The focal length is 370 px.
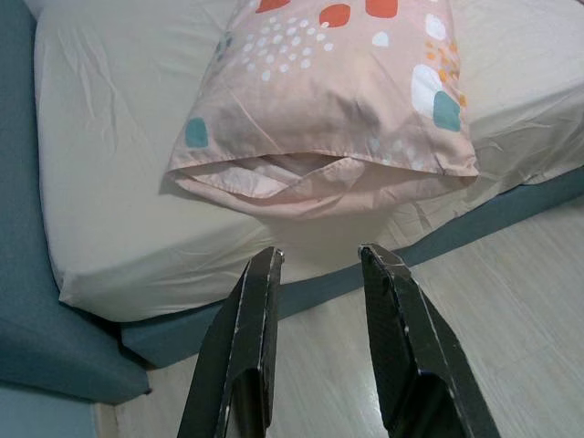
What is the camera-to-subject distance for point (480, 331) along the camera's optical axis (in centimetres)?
85.6

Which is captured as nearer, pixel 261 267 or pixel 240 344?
pixel 240 344

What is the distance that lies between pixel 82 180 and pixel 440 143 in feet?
1.81

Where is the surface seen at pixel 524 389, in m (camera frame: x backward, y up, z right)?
(-0.788, -0.375, 0.493)

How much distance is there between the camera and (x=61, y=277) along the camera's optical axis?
0.51 m

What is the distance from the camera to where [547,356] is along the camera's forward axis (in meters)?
0.83

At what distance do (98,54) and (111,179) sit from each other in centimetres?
37.1

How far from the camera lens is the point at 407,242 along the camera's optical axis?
71.5 cm

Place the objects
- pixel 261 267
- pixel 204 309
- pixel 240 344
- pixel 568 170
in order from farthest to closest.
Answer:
pixel 568 170 → pixel 204 309 → pixel 261 267 → pixel 240 344

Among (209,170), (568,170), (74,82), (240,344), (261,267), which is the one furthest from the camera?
(568,170)

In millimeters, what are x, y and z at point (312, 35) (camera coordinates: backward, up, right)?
(-502, 250, 21)

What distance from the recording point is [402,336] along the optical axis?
7.3 centimetres

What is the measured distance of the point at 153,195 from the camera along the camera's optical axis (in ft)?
1.86

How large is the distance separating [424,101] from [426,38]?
10.7 centimetres

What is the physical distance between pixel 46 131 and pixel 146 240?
13.15 inches

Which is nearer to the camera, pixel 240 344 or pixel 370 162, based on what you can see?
pixel 240 344

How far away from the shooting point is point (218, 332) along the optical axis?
7.5 cm

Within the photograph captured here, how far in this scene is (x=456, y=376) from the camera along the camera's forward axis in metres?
0.07

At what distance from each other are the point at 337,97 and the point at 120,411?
776 millimetres

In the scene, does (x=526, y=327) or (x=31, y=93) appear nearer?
(x=31, y=93)

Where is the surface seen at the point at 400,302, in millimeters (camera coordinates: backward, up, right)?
(-80, -19, 23)

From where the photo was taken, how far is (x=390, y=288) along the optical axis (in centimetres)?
8.5

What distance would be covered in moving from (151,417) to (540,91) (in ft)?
3.17
